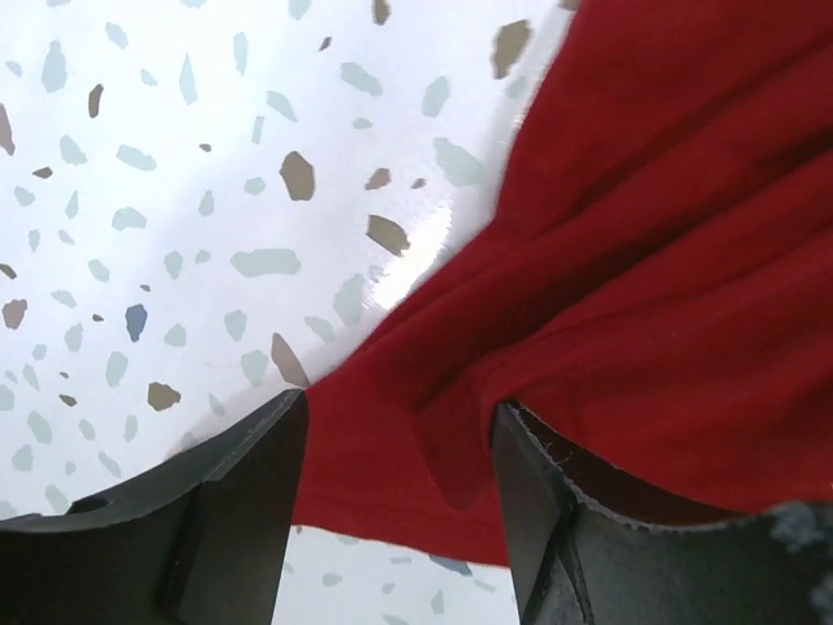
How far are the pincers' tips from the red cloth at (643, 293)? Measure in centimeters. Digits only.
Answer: 8.8
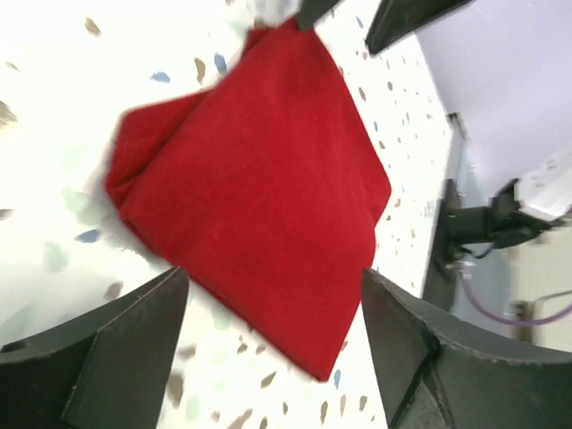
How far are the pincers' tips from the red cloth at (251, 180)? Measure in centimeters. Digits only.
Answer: 11.7
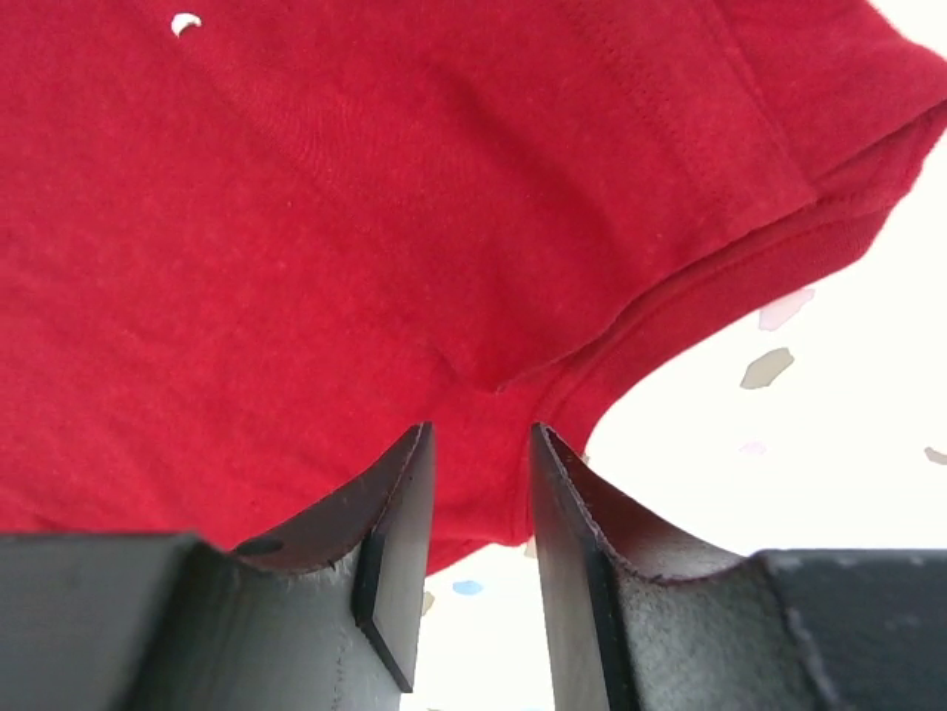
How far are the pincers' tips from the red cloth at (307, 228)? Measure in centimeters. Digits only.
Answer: 10.0
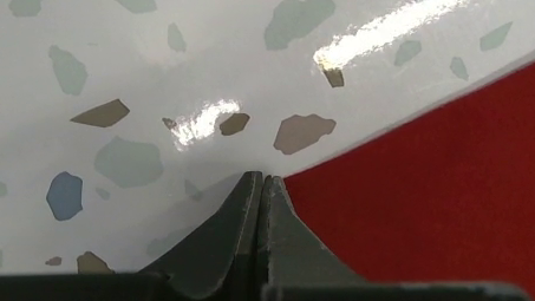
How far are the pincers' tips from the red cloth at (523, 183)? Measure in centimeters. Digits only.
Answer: 9.5
